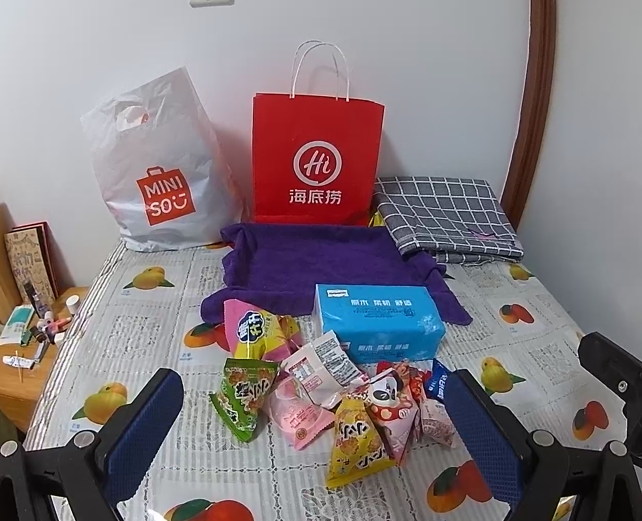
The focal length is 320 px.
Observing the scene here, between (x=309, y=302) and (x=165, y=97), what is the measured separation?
1.202 feet

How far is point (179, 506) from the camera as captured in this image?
7.59 inches

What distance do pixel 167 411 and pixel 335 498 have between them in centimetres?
22.5

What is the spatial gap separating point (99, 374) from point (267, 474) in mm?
240

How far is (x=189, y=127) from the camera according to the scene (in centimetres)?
42.3

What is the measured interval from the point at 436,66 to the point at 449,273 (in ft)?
1.551

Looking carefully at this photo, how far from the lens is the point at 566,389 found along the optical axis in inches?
13.00

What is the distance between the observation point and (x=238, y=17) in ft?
1.542

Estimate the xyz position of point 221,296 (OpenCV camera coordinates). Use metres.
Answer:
(-0.132, 0.046, 0.399)

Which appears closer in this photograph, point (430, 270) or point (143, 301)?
point (143, 301)

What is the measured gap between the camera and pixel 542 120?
2.041 ft

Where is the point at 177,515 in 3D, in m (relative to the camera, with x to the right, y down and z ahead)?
(-0.125, 0.221, 0.185)

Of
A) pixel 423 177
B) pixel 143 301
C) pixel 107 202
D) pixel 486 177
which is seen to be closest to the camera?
pixel 143 301

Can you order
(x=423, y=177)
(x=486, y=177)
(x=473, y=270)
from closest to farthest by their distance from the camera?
1. (x=473, y=270)
2. (x=423, y=177)
3. (x=486, y=177)

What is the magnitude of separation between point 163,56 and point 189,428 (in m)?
0.651

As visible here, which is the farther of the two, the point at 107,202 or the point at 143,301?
the point at 107,202

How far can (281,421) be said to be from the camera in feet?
0.909

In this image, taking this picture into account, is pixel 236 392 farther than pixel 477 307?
No

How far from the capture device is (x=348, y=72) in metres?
0.573

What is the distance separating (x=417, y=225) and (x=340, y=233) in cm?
14.9

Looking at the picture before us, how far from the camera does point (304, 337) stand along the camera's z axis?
0.400 metres

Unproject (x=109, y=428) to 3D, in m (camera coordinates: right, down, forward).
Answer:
(-0.058, 0.045, 0.061)

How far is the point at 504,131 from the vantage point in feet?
2.269
